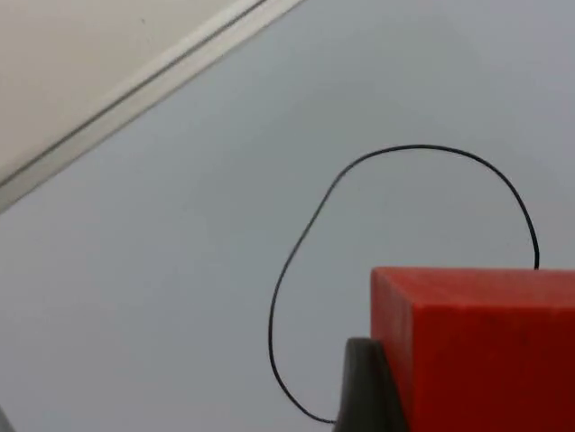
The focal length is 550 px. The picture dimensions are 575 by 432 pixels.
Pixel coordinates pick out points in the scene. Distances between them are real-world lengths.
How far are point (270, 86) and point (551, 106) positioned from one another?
0.394 feet

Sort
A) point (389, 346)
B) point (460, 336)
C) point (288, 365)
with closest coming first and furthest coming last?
point (460, 336), point (389, 346), point (288, 365)

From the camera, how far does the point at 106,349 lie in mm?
243

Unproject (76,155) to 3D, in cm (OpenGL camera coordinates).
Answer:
(-9.6, 2.7, -25.3)

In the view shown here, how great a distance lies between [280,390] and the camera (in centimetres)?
23.5

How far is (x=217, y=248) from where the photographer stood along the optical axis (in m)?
0.243

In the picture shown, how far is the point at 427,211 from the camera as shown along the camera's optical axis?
0.236 meters

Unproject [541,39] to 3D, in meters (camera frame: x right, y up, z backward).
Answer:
(0.108, 0.075, -0.239)

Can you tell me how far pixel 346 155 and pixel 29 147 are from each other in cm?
14.5

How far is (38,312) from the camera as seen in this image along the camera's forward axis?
0.247m

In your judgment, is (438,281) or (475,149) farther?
(475,149)

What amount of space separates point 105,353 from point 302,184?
4.52 inches

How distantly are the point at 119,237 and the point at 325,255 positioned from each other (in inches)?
3.64

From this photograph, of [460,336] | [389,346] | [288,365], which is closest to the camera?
[460,336]

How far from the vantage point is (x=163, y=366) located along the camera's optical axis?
0.241 metres

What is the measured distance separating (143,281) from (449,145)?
0.146m

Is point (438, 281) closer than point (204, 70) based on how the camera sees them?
Yes

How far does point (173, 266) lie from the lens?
24.4 cm

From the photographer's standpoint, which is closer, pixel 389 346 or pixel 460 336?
pixel 460 336

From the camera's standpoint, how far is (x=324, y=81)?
245 mm

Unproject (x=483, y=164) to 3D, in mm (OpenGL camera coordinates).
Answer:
(83, 22, -236)

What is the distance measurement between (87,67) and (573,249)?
228mm

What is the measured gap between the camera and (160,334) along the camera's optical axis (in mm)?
242
